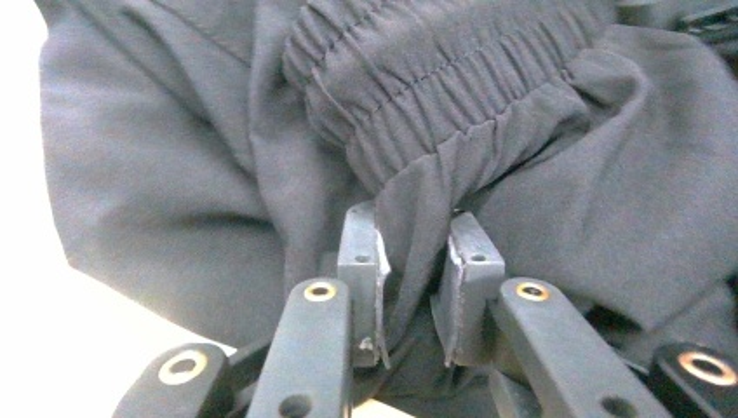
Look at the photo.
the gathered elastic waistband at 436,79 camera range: 90 mm
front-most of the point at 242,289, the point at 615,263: the point at 615,263
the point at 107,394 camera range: 102 mm
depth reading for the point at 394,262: 90 mm
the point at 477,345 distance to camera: 80 mm
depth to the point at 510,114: 90 mm
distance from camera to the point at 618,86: 97 mm
